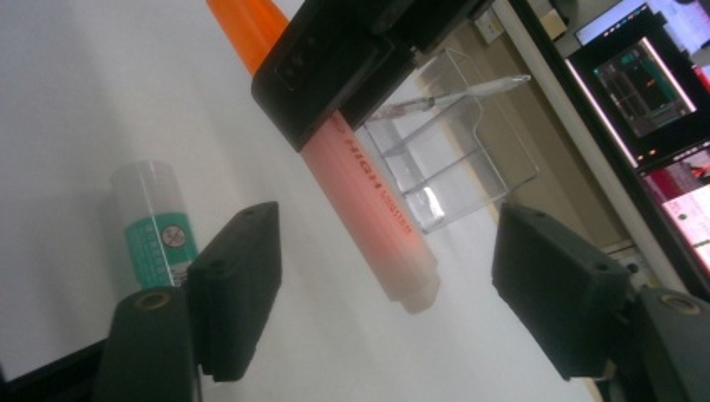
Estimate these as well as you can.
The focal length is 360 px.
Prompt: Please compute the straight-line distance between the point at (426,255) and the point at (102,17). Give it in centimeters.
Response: 22.2

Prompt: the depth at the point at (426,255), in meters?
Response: 0.115

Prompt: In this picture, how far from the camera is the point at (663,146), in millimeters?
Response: 1361

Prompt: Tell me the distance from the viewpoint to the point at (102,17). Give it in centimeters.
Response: 20.3

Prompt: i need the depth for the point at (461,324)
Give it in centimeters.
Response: 31.2

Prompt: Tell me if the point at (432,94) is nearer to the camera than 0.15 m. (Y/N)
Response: N

